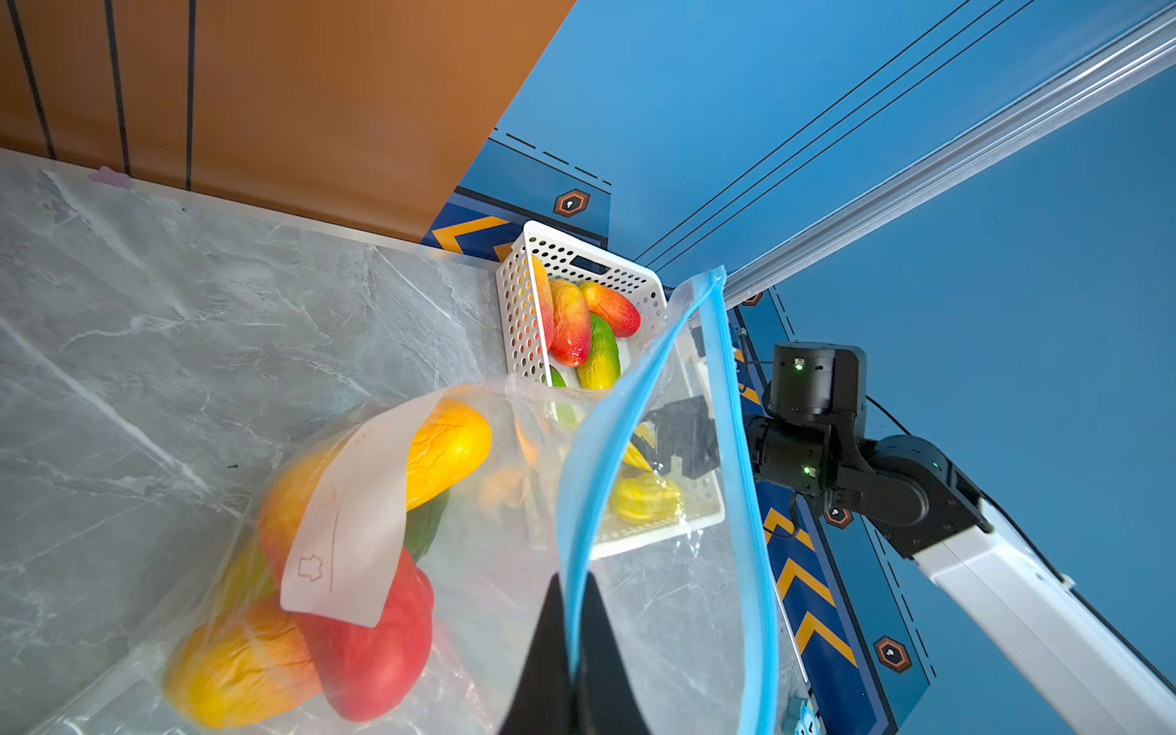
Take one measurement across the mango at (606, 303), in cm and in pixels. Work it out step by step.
True span ≈ 10.2 cm
Endpoints: (586, 282), (635, 332)
Apparent span = √((635 − 586)² + (332 − 282)²) = 70 px
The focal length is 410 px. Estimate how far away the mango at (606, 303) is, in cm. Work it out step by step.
Distance from the camera = focal length × true span ÷ apparent span = 410 × 10.2 ÷ 70 = 59.7 cm
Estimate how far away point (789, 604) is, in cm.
73.3
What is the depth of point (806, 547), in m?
0.718
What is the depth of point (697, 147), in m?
0.473
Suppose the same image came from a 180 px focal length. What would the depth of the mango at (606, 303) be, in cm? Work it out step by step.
Distance from the camera = focal length × true span ÷ apparent span = 180 × 10.2 ÷ 70 = 26.2 cm
